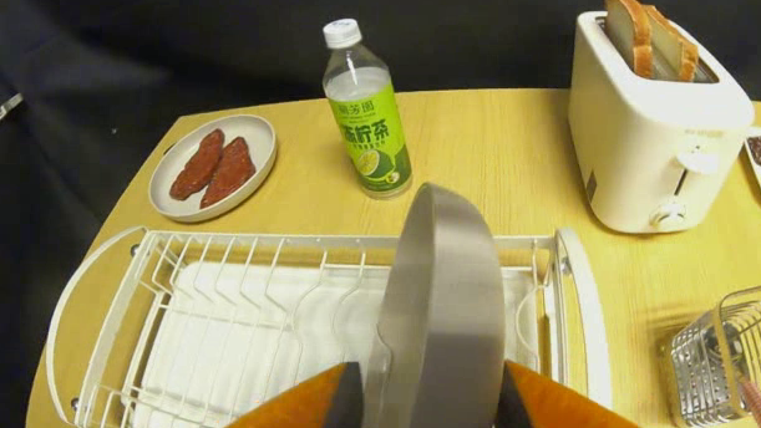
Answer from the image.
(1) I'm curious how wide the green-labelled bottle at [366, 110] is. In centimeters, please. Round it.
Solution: 5
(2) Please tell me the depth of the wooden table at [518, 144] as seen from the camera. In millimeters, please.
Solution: 470
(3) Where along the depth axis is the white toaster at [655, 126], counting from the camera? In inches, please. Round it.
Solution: 10
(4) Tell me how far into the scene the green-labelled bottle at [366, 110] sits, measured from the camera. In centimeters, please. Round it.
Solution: 33
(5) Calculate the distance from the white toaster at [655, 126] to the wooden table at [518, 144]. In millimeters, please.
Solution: 224
